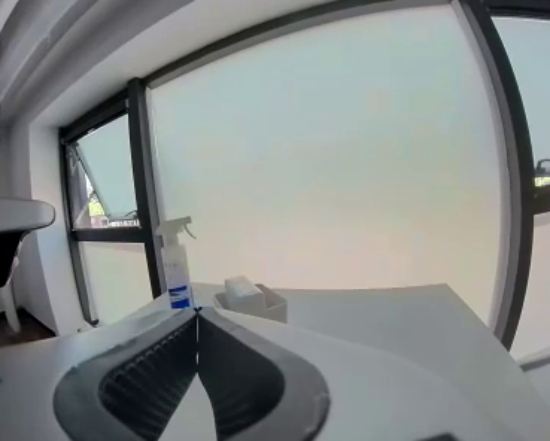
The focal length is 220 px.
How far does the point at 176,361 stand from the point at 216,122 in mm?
1049

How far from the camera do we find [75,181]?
1267mm

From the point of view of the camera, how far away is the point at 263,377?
0.074 meters

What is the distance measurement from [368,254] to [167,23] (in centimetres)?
119.9

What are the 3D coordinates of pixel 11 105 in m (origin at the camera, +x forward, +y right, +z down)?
(0.816, -1.932, -0.902)

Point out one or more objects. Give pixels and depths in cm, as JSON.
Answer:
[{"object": "tissue holder", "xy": [254, 300], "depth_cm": 43.1}]

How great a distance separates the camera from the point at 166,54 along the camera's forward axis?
0.813 metres

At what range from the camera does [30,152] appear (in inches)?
36.48

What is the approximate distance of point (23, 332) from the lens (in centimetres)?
109.2

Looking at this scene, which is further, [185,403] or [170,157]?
[170,157]

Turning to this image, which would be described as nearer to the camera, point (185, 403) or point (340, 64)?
point (185, 403)

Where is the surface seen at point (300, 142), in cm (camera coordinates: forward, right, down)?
(91.0, 11.1, -31.1)

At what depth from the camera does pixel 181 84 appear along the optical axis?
38.34 inches

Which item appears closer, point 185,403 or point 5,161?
point 185,403

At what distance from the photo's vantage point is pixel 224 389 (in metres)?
0.087

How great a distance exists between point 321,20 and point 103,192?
164.9 cm

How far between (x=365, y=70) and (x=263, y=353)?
102.6 centimetres

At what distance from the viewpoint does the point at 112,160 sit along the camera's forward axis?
1204 mm
